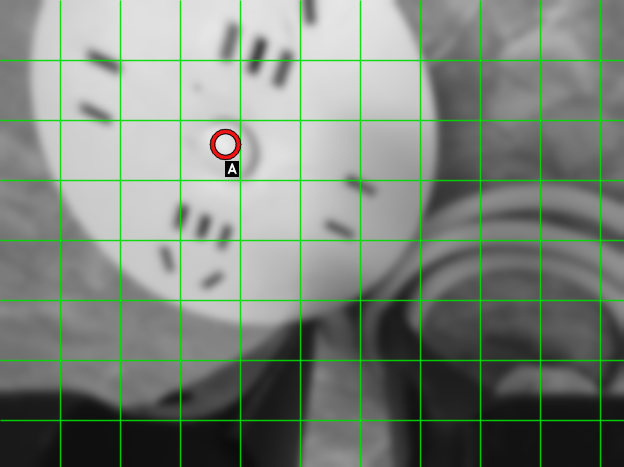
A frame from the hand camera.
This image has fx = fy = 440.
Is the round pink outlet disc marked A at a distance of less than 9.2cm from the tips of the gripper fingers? Yep
